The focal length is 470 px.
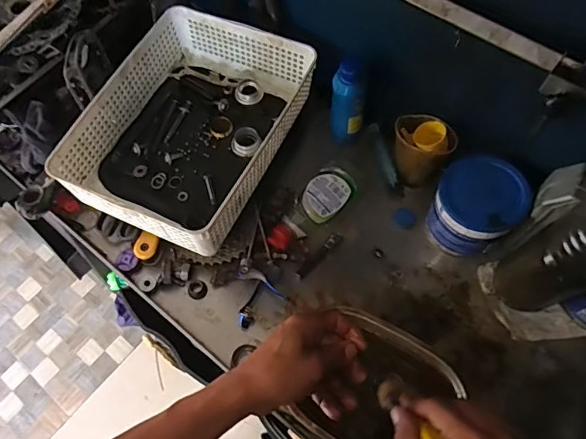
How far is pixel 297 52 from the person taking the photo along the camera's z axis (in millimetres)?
672

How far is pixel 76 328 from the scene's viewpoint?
4.794 ft

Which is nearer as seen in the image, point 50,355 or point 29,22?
point 29,22

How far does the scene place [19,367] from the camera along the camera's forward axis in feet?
4.598

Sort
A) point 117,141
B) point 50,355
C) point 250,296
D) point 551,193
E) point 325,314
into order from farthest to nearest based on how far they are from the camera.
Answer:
point 50,355
point 117,141
point 250,296
point 551,193
point 325,314

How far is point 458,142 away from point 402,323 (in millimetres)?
252

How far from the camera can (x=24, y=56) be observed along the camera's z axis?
682 mm

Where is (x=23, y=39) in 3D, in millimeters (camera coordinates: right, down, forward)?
(-402, -268, 682)

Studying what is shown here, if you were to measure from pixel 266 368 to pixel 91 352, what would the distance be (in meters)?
1.209

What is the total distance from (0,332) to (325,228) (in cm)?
131.4

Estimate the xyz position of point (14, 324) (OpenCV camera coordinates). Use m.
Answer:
(-0.909, 0.345, 1.470)

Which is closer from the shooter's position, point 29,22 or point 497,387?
point 497,387

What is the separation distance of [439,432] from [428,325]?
0.747 ft

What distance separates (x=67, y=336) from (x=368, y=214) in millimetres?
1200

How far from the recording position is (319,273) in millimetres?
643

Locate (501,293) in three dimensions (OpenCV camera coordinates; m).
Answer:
(0.269, 0.096, 0.620)

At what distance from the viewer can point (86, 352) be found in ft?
4.678

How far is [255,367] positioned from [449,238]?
0.332 meters

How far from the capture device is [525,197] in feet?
1.877

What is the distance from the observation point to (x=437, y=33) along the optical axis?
2.011 feet

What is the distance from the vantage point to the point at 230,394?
0.411 m

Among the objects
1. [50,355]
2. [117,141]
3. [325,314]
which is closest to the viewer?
[325,314]

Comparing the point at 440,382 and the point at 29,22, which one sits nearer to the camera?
the point at 440,382
